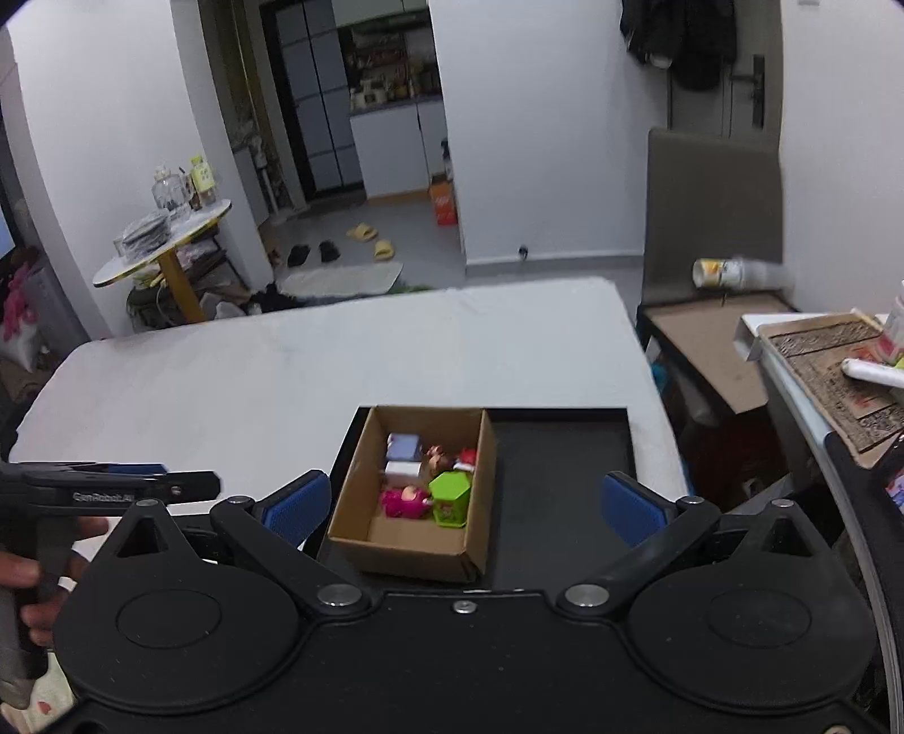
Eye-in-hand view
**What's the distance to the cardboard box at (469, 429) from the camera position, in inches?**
21.6

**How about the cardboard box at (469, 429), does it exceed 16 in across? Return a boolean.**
false

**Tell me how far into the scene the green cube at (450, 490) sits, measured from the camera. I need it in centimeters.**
49.5

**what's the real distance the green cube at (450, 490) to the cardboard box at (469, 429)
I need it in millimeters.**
89

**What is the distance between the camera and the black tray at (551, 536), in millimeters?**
494

